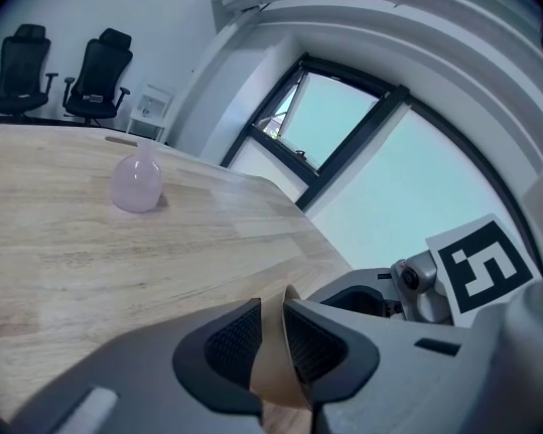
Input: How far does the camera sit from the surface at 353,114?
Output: 97.2 cm
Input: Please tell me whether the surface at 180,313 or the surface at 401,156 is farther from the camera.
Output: the surface at 401,156
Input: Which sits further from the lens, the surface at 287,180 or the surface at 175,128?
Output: the surface at 175,128
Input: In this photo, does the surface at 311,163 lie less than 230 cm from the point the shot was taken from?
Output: yes
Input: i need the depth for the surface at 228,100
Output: 114.9 cm
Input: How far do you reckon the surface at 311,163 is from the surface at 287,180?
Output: 29.3 cm
